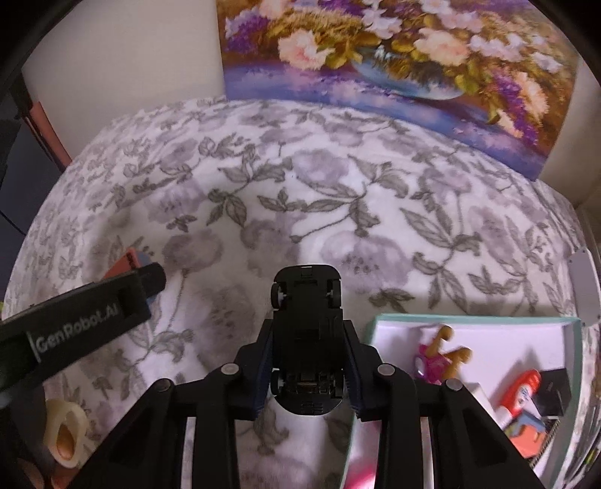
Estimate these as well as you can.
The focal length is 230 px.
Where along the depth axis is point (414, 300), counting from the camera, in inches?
6.8 inches.
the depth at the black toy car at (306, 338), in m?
0.102 meters.
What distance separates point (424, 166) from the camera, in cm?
23.7 centimeters.
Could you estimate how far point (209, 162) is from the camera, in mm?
254 millimeters.
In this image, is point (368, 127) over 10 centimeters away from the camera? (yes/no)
Yes.
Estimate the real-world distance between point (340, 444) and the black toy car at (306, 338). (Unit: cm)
10.3 centimeters.
